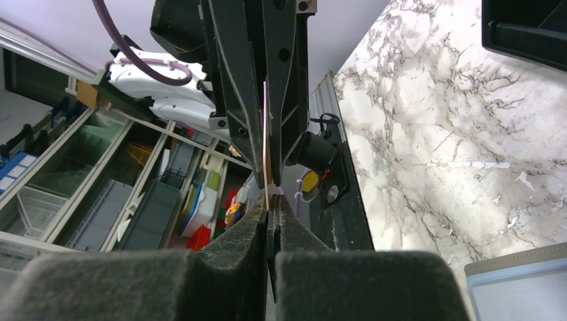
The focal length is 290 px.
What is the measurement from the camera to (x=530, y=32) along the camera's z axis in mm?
233

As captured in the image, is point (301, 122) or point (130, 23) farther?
point (130, 23)

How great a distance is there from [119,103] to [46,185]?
7.130 ft

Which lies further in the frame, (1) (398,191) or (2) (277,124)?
(1) (398,191)

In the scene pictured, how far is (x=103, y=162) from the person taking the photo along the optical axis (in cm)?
230.2

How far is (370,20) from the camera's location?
0.640 metres

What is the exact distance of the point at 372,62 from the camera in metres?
0.552

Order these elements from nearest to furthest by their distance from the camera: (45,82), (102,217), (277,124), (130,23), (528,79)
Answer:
(277,124), (528,79), (130,23), (102,217), (45,82)

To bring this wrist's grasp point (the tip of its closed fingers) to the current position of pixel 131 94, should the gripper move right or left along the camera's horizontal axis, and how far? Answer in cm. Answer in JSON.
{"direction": "left", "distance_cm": 23.1}

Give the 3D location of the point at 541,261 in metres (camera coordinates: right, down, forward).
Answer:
(0.181, 0.071, 0.204)

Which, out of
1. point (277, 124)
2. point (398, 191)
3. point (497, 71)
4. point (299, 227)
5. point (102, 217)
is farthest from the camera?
point (102, 217)

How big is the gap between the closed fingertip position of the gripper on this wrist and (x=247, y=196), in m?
0.839

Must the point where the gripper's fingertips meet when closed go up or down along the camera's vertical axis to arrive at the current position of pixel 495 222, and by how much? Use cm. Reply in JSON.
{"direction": "down", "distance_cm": 3.3}

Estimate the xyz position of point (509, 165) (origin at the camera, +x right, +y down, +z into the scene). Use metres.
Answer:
(0.197, 0.003, 0.252)

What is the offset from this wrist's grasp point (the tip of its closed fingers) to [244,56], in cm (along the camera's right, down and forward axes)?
(-1.8, -8.2, 2.5)

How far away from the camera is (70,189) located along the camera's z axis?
83.33 inches

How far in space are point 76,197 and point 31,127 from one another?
682 mm

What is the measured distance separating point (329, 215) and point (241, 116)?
0.323 metres

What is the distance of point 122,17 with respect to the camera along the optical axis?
63.8 cm

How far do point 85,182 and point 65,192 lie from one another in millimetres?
147

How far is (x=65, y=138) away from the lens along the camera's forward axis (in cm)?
225.5

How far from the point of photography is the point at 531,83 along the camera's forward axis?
0.863ft

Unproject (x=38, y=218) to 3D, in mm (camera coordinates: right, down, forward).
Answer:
(-1614, 365, 1869)

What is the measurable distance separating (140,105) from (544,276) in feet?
1.728

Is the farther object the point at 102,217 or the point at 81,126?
the point at 81,126

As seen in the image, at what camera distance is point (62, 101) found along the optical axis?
2.400 m

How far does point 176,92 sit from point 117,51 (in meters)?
0.109
